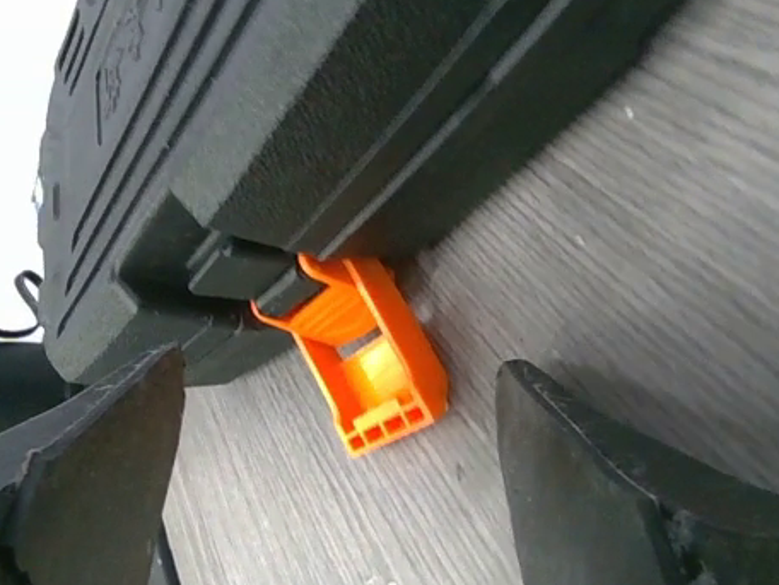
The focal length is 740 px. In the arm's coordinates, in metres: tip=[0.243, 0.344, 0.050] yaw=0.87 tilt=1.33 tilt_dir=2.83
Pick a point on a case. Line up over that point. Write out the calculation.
Case: pixel (349, 33)
Where the gripper would land: (474, 381)
Gap right in the image ≈ 0.042 m, after correcting for the viewing angle (in raw pixels, the point is left of the landing spot)
Gap up in the image ≈ 0.045 m
Image right, in the arm's axes = (cos(yaw), sin(yaw)) = (cos(0.87), sin(0.87)) = (0.645, 0.764)
Image up, in the arm's axes = (-sin(yaw), cos(yaw)) = (-0.764, 0.645)
Move = gap right * image right + gap up * image up = 0.042 * (0.645, 0.764) + 0.045 * (-0.764, 0.645) = (-0.007, 0.061) m
New position = tip + move = (0.243, 0.344) + (-0.007, 0.061) = (0.236, 0.405) m
Length of the move = sqrt((-0.007)^2 + 0.061^2) = 0.061 m
Lined up to begin with (within 0.02 m)? 0.061 >= 0.02, so no
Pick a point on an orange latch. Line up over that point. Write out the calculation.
Orange latch: pixel (385, 380)
Where the gripper would land: (474, 381)
Gap right in the image ≈ -0.028 m
Gap up in the image ≈ 0.002 m
Image right, in the arm's axes = (cos(yaw), sin(yaw)) = (cos(0.87), sin(0.87)) = (0.645, 0.764)
Image up, in the arm's axes = (-sin(yaw), cos(yaw)) = (-0.764, 0.645)
Move = gap right * image right + gap up * image up = -0.028 * (0.645, 0.764) + 0.002 * (-0.764, 0.645) = (-0.020, -0.020) m
New position = tip + move = (0.243, 0.344) + (-0.020, -0.020) = (0.223, 0.324) m
Length of the move = sqrt((-0.020)^2 + (-0.020)^2) = 0.028 m
Lined up to begin with (within 0.02 m)? 0.028 >= 0.02, so no
